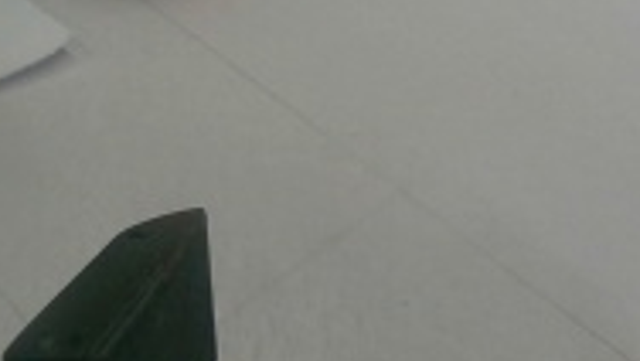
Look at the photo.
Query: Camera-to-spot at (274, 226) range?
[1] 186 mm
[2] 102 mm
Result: [1] 186 mm
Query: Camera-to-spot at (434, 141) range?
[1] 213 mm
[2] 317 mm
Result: [1] 213 mm
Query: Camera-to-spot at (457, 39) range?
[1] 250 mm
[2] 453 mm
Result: [1] 250 mm
